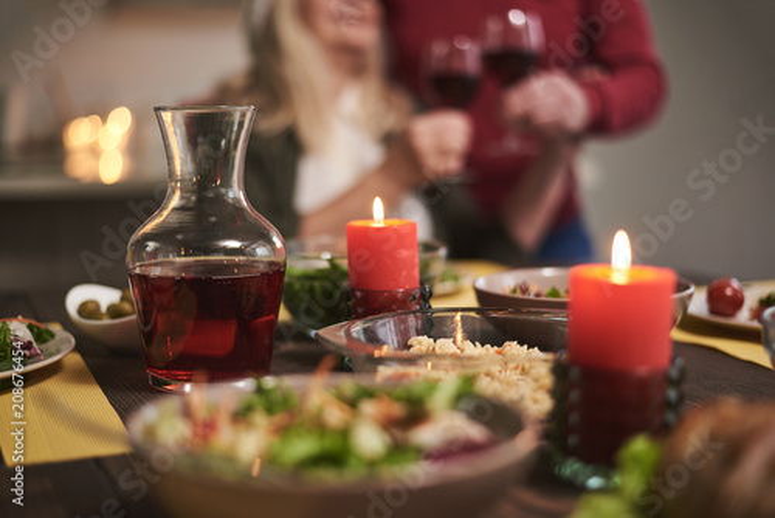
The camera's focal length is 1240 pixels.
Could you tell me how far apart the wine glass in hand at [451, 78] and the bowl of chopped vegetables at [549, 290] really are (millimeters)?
657
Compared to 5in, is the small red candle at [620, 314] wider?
No.
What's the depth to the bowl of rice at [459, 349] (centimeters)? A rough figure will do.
98
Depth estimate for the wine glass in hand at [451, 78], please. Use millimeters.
1776
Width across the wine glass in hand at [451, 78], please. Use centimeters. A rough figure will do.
8
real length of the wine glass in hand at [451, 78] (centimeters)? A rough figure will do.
21
